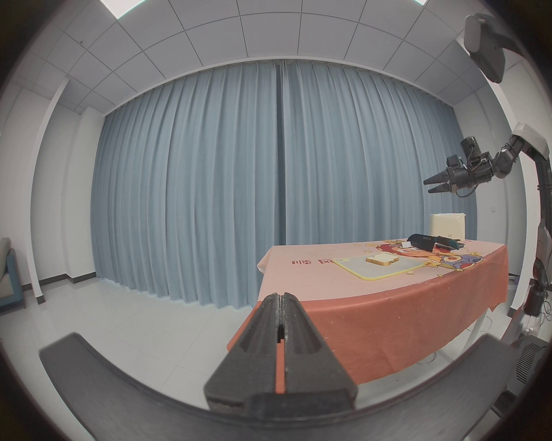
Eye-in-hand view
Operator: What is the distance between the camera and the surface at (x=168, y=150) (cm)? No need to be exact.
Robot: 123 centimetres
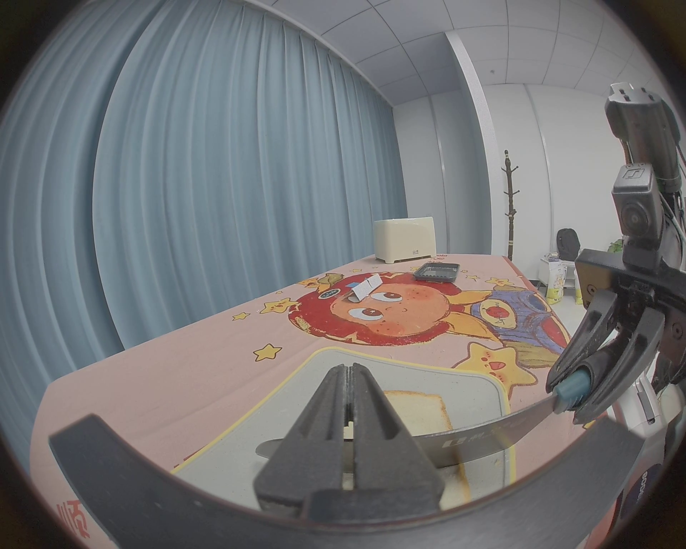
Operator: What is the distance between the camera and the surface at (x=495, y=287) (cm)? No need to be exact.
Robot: 32 centimetres
